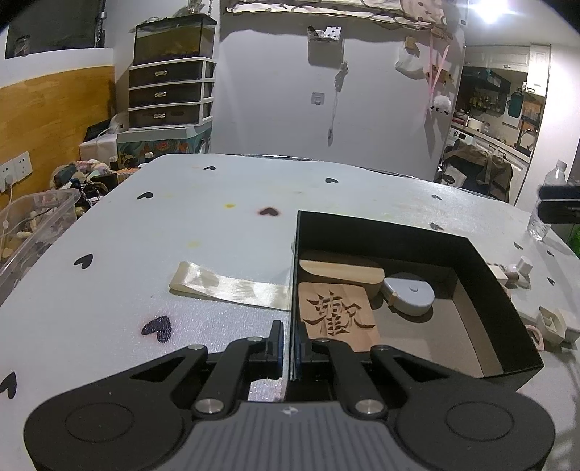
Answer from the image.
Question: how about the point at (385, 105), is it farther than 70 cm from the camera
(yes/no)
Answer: yes

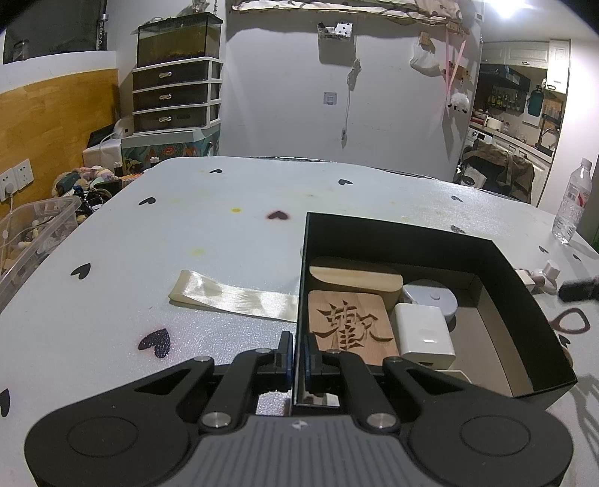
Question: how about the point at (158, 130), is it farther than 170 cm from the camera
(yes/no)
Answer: no

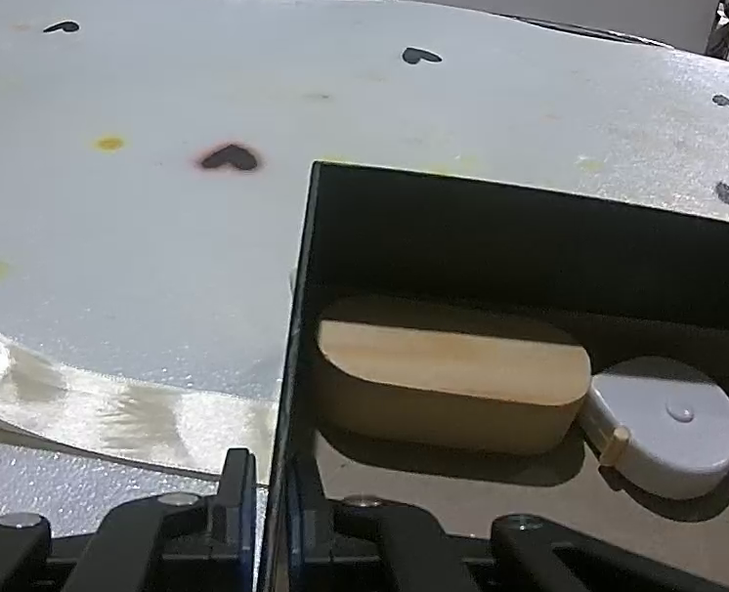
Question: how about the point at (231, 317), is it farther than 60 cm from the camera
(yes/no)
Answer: no

